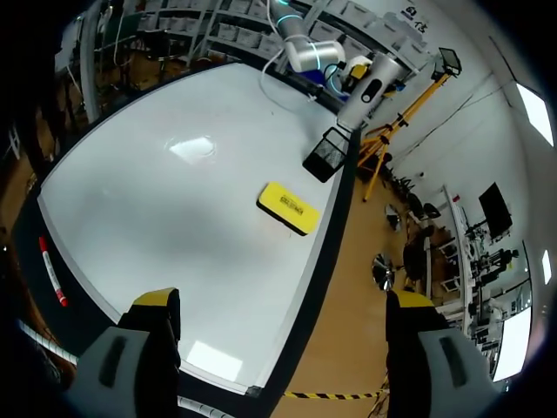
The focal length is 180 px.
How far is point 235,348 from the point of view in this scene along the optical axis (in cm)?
19.9

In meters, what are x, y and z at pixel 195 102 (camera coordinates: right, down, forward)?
(-0.230, -0.290, 0.377)

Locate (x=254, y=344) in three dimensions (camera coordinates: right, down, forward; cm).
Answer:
(-4.1, 18.9, 21.3)

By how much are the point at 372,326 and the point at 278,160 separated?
4.952 feet

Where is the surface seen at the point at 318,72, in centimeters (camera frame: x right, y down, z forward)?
(35.0, -140.7, 142.3)

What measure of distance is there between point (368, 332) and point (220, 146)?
1.589 metres

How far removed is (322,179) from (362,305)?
1274 millimetres

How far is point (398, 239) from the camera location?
1.836 metres

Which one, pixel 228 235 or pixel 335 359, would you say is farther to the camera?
pixel 335 359

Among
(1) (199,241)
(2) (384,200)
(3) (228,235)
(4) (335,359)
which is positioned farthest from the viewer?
(2) (384,200)

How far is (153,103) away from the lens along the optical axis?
32.0cm

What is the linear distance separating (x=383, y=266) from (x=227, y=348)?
162.6 cm

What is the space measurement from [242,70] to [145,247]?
28.85 inches

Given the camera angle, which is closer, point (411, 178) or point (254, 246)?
point (254, 246)

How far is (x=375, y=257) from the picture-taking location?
1525 mm

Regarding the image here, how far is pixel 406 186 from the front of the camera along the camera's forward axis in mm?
2442

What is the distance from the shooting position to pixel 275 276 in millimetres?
277

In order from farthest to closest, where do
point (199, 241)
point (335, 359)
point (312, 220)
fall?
point (335, 359) > point (312, 220) > point (199, 241)

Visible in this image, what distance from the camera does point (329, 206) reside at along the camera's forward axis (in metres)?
0.400

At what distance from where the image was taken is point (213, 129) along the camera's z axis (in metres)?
0.360

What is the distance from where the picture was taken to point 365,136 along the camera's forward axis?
6.833 ft

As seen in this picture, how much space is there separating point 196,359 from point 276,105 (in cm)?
64.7

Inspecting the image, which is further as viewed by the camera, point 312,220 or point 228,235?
point 312,220
